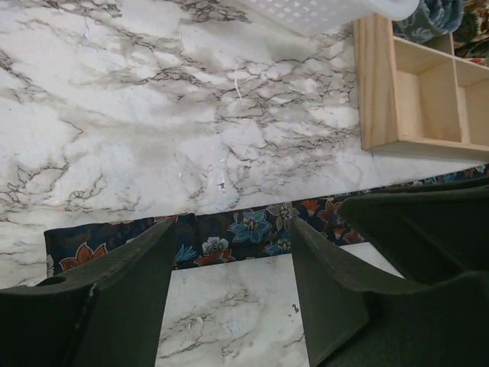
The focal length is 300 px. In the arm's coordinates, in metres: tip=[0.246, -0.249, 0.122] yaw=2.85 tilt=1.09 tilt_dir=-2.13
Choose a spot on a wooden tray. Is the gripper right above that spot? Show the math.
Wooden tray: at (423, 95)
Where the gripper would land: (192, 227)
Gap right in the image ≈ 0.311 m
Gap up in the image ≈ 0.173 m
Image right, in the arm's axes = (cos(yaw), sin(yaw)) = (cos(2.85), sin(2.85)) = (-0.958, 0.287)
Image up, in the arm's axes = (-sin(yaw), cos(yaw)) = (-0.287, -0.958)
Move = gap right * image right + gap up * image up = 0.311 * (-0.958, 0.287) + 0.173 * (-0.287, -0.958) = (-0.348, -0.076) m
New position = tip + move = (0.246, -0.249) + (-0.348, -0.076) = (-0.102, -0.325) m
Length of the move = sqrt((-0.348)^2 + (-0.076)^2) = 0.356 m
Lined up (within 0.02 m)? 0.356 >= 0.02, so no
